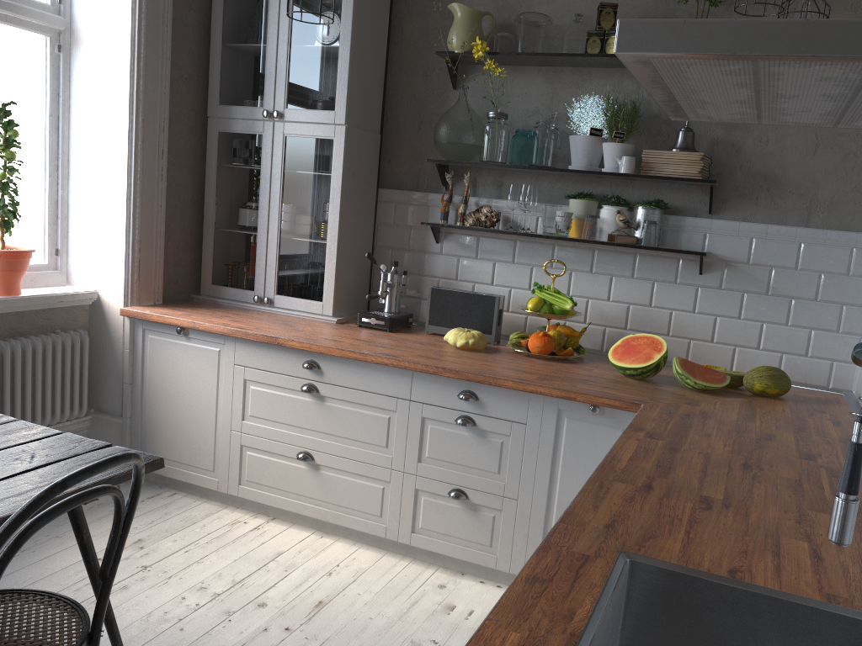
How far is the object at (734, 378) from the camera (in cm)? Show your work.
Endpoints: (713, 367), (745, 373)
Actual size ≈ 12.9 cm
Apparent size = √((745 - 713)² + (373 - 367)²) = 33 px
Focal length ≈ 750 px
Distance = focal length · actual size / apparent size = 750 · 12.9 / 33 = 293.2 cm
